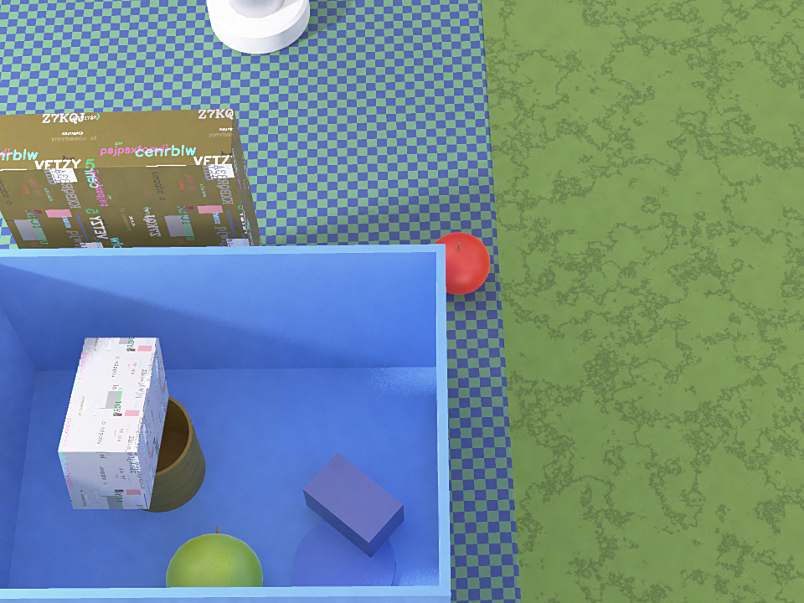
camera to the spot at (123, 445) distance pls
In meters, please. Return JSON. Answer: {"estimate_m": 1.17}
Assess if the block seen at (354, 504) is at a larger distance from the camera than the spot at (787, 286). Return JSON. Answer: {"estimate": false}
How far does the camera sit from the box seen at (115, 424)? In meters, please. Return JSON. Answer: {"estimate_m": 1.19}
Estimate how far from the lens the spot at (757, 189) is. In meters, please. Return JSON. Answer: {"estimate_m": 2.29}
